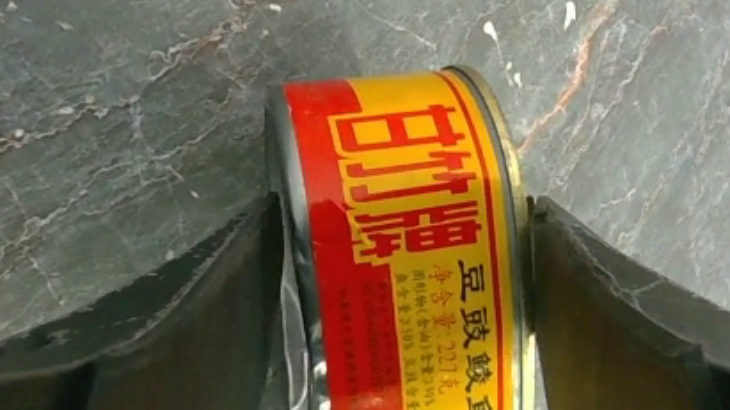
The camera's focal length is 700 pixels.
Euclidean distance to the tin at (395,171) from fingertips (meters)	0.026
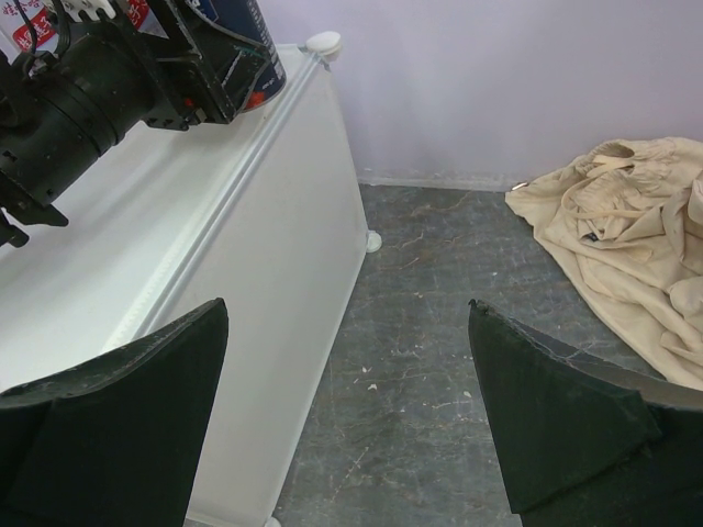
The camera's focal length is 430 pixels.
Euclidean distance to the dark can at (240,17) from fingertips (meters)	0.279
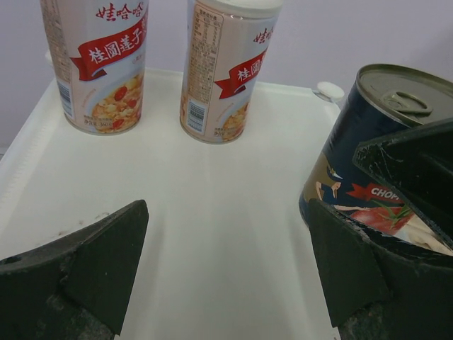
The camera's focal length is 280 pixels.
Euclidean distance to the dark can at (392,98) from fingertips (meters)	0.106
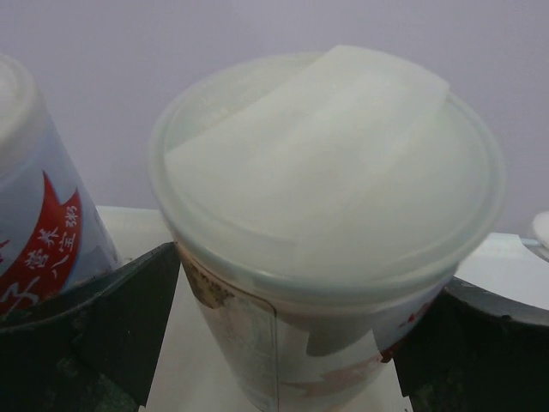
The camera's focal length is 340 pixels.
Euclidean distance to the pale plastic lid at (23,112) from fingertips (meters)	0.103
